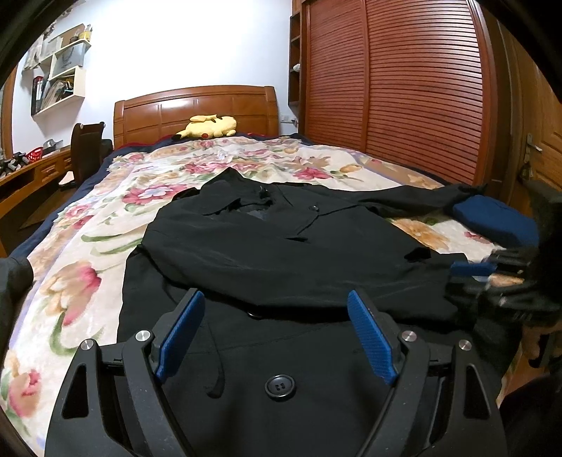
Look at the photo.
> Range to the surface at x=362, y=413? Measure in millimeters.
97 millimetres
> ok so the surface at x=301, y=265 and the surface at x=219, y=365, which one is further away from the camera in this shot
the surface at x=301, y=265
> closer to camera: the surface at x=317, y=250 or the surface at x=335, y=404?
the surface at x=335, y=404
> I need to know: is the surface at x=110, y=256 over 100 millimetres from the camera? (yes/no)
yes
